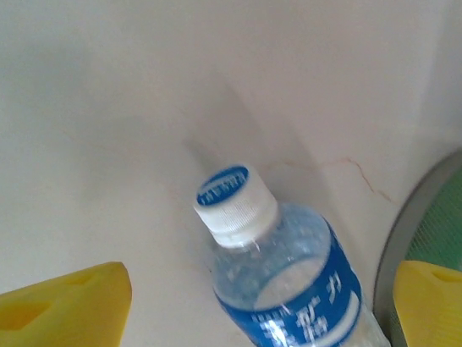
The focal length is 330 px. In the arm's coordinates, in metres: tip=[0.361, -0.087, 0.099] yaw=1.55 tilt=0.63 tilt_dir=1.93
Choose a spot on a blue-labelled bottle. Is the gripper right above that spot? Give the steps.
Blue-labelled bottle: pixel (286, 283)
Spot straight below the gripper: (167, 198)
Gap right in the picture ≈ 0.027 m
Gap up in the picture ≈ -0.024 m
Picture right, in the arm's axes = (cos(yaw), sin(yaw)) = (cos(1.55), sin(1.55)) = (0.021, 1.000)
Picture up, in the arm's axes = (-sin(yaw), cos(yaw)) = (-1.000, 0.021)
Move = gap right × picture right + gap up × picture up = 0.027 × (0.021, 1.000) + (-0.024) × (-1.000, 0.021) = (0.025, 0.026) m
Target = tip + move = (0.361, -0.087) + (0.025, 0.026) = (0.386, -0.061) m
Length of the move = √(0.025² + 0.026²) = 0.036 m
Lined up (within 0.02 m)? 0.036 ≥ 0.02, so no
